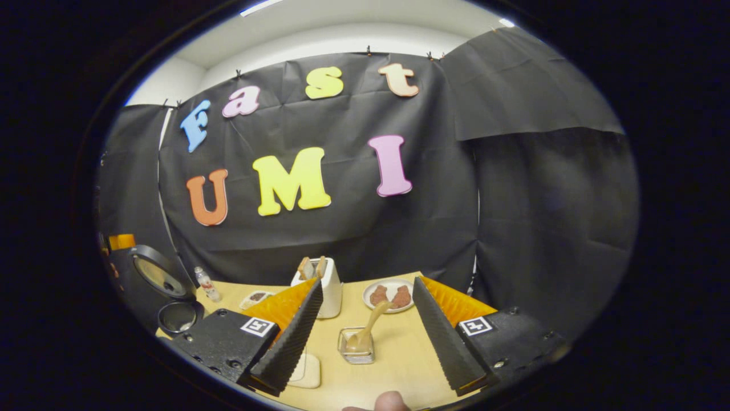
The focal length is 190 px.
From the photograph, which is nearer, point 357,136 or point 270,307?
point 270,307

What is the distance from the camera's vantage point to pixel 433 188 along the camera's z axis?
2.825ft

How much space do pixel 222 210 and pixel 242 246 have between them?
0.765 feet

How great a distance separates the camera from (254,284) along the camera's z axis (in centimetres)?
76.6

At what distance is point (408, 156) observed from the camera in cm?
82.9

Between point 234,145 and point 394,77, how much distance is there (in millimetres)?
986

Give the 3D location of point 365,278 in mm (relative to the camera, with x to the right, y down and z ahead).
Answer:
(-3, 388, 853)

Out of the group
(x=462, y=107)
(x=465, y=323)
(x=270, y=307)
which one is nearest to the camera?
(x=465, y=323)

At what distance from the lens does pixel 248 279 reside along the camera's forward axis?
0.758 m

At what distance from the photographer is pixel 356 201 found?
0.812m

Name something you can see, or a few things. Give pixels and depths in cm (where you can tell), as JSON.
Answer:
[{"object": "toaster", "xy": [328, 288], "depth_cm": 47.8}, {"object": "wooden spoon", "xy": [376, 314], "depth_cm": 33.7}, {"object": "table", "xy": [399, 365]}, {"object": "chopstick holder", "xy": [356, 345], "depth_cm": 29.3}, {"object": "open rice cooker", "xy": [179, 315]}, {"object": "small bottle", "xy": [206, 284]}]

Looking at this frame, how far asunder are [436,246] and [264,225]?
86.3cm

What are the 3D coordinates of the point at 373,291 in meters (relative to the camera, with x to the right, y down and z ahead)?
(0.029, 0.340, 0.606)

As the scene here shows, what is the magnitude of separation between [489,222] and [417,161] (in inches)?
19.94

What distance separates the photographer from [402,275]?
71.3 cm

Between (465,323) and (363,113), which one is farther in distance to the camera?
(363,113)

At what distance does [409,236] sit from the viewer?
0.866 metres

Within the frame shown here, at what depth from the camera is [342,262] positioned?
32.62 inches
